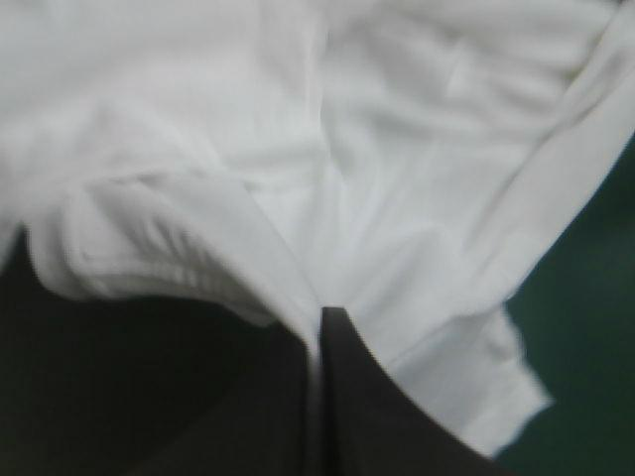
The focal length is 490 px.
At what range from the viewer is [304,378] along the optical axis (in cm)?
9.0

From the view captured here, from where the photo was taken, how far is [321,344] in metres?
0.101

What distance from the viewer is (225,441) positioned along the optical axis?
66mm

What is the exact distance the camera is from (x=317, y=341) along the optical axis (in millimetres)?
105

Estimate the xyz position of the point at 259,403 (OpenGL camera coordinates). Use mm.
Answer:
(-8, -29, -76)

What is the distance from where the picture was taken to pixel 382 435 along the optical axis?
0.221 feet

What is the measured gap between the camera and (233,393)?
0.263 feet

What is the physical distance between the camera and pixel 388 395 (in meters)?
0.079

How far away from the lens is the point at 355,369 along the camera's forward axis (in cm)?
8.7

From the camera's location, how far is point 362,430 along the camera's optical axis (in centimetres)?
6.9

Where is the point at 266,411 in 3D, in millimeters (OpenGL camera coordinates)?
(-7, -30, -74)

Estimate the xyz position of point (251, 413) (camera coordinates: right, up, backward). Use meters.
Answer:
(-0.009, -0.030, -0.073)
